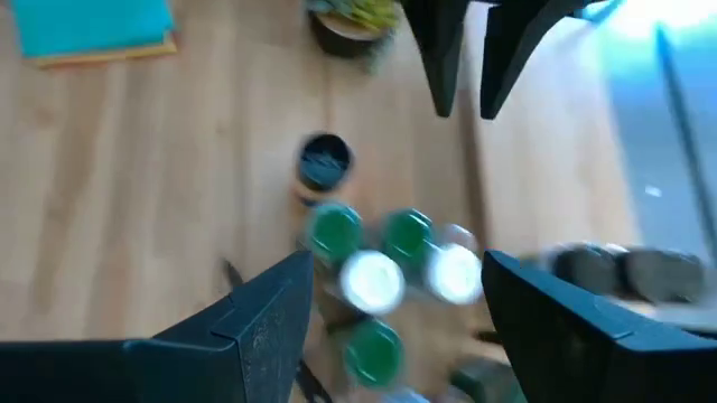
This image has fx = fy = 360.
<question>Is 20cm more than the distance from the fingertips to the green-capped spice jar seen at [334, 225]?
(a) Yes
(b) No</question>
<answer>a</answer>
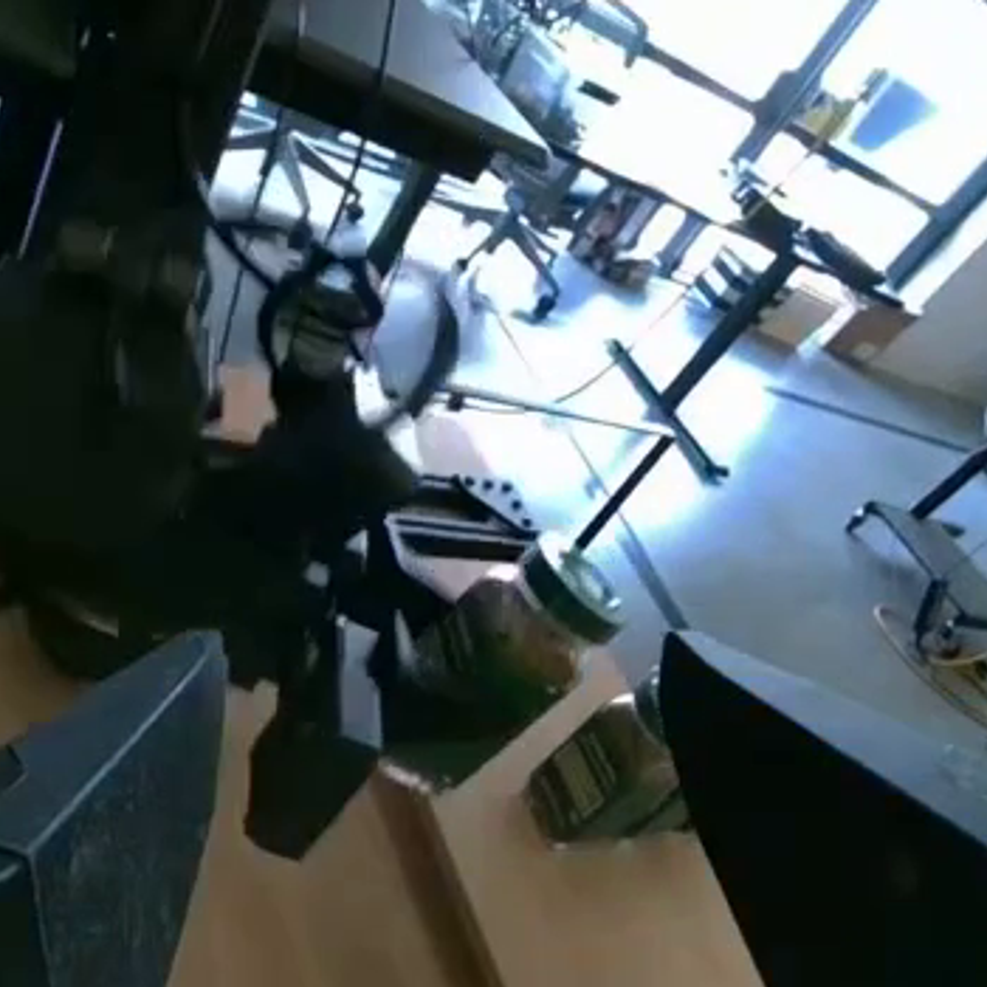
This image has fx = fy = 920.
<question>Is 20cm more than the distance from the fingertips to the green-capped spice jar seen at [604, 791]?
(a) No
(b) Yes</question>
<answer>a</answer>
